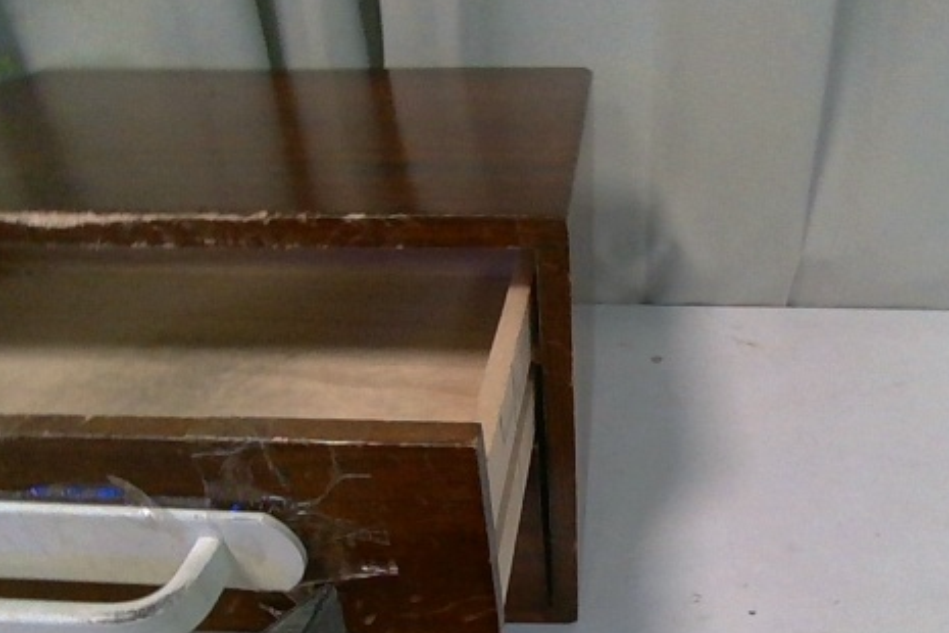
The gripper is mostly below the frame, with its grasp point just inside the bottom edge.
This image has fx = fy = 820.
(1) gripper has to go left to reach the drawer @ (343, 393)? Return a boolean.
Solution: true
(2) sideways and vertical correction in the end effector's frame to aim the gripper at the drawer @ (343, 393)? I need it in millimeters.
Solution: left by 114 / down by 88
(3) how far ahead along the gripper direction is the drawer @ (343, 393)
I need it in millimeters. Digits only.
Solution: 222
